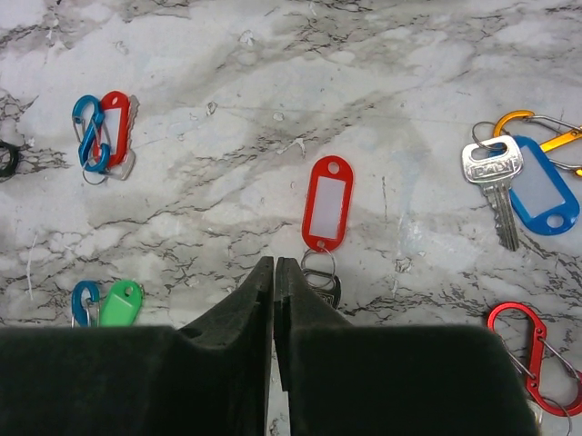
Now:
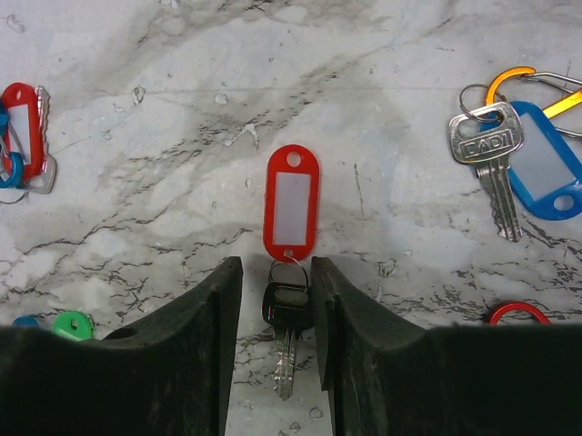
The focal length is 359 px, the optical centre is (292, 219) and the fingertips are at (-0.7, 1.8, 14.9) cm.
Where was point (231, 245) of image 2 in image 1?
[272, 235]
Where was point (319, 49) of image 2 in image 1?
[362, 85]
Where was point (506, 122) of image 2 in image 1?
[508, 151]
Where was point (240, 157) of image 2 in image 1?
[288, 164]
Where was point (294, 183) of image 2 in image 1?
[331, 187]
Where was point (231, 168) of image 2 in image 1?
[280, 172]
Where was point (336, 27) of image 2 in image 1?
[376, 70]
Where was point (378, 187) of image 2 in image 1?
[401, 197]
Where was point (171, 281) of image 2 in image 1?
[217, 261]
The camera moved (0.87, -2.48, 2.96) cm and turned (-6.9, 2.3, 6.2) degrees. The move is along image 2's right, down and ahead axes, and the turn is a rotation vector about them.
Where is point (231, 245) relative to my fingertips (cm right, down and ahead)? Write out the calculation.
Same point in image 1: (272, 235)
Lens distortion: small
Without the rotation = (272, 235) rotated by (6.9, -2.3, -6.2) degrees = (257, 195)
Shift in y = 195 - 245 = -50 px
Pixels from centre = 195 - 219 = -24 px
Depth = (focal length × move down - pixels from centre × move ahead) / shift = (359 × (-2.48) - (-24) × 2.96) / (-50) = (-890.32 - (-71.04)) / (-50) = -819.28 / (-50) = 16.4 cm
Right of the camera = (x - centre x) × depth / focal length = (231 - 292) × 16.4 / 359 = -2.8 cm
Down from the camera = (y - centre y) × depth / focal length = (245 - 219) × 16.4 / 359 = 1.2 cm
From the fingertips = (right, down, depth) - fingertips = (-2.8, 1.2, 16.4) - (-0.7, 1.8, 14.9) = (-2.1, -0.6, 1.5) cm
Would the fingertips close on that exact spot? maybe
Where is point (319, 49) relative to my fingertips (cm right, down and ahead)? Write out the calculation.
Same point in image 1: (362, 85)
Lens distortion: small
Without the rotation = (362, 85) rotated by (6.9, -2.3, -6.2) degrees = (333, 28)
Shift in y = 28 - 49 = -21 px
Pixels from centre = 28 - 219 = -191 px
Depth = (focal length × move down - pixels from centre × move ahead) / shift = (359 × (-2.48) - (-191) × 2.96) / (-21) = (-890.32 - (-565.36)) / (-21) = -324.96 / (-21) = 15.5 cm
Right of the camera = (x - centre x) × depth / focal length = (319 - 292) × 15.5 / 359 = 1.2 cm
Down from the camera = (y - centre y) × depth / focal length = (49 - 219) × 15.5 / 359 = -7.3 cm
From the fingertips = (right, down, depth) - fingertips = (1.2, -7.3, 15.5) - (-0.7, 1.8, 14.9) = (1.9, -9.1, 0.6) cm
Would the fingertips close on that exact spot? no
